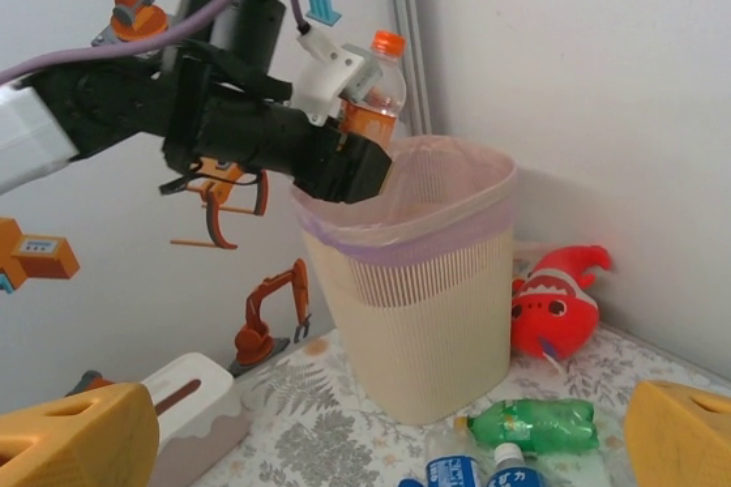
1. To tow the yellow-capped green bottle seen at (544, 427) further from the centre of the photo, which side of it should the rope be tied to, right or left?
right
2. In this photo, which way should my eyes move to go from the yellow-capped green bottle seen at (544, 427) to the orange-capped bottle seen at (370, 118), left or right?
left
3. Would the fish plush be cut away before the middle if you cropped the photo bit by bit from its left side?
no
4. For the fish plush to come early in a sideways sweep across the picture, which side should the sweep start on, right or left?
right
